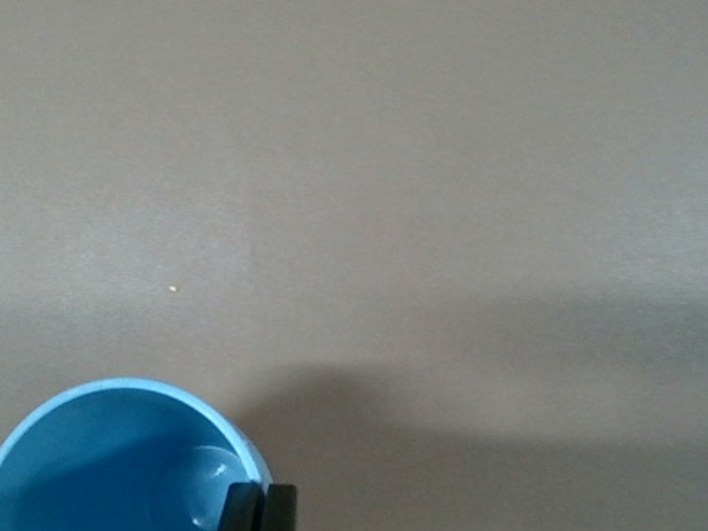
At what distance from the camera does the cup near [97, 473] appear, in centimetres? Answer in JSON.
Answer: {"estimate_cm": 20.3}
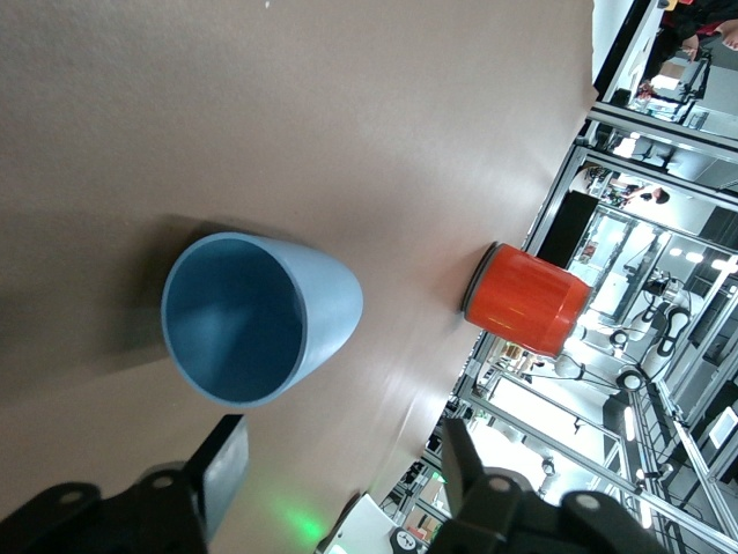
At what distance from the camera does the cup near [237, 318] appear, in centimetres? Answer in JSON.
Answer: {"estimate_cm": 26.4}
